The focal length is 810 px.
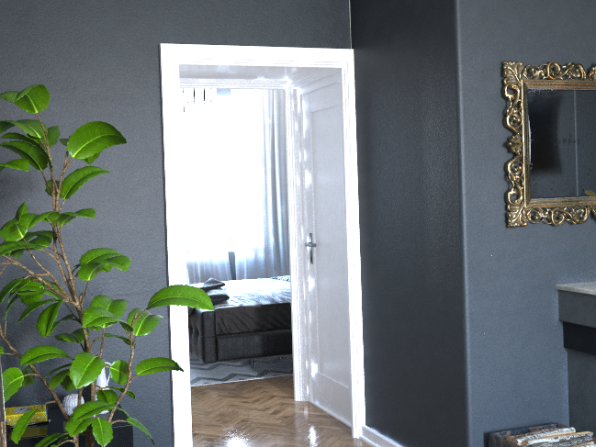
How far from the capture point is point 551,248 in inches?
154

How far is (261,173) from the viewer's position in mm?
9386

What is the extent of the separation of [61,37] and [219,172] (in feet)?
16.6

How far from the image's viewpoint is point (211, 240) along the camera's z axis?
917 centimetres

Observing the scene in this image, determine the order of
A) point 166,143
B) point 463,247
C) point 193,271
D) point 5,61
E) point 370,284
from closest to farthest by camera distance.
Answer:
point 463,247 → point 5,61 → point 166,143 → point 370,284 → point 193,271

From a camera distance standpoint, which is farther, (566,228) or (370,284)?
(370,284)

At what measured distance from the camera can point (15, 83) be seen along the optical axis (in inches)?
161

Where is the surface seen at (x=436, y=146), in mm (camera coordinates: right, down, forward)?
(664, -370, 3921)

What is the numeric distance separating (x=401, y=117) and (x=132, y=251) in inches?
62.6

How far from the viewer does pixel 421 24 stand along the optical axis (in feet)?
13.1

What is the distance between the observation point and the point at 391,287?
4.43 m

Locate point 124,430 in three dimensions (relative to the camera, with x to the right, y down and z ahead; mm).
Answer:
(-814, 968, 3816)

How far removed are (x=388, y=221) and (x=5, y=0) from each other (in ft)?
7.55

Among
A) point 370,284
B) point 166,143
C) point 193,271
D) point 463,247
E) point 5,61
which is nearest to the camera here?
point 463,247

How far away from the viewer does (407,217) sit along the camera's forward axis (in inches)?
166

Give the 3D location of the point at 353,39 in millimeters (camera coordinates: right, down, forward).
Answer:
(320, -1075, 4732)

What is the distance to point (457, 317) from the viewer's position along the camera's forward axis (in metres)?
3.82

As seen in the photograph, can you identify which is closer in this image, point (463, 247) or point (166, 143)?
point (463, 247)

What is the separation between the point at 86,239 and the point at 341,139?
168cm

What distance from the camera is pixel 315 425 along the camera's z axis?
16.7ft

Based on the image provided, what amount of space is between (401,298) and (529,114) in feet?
3.81

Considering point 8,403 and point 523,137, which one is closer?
point 523,137

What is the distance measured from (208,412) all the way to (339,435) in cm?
102
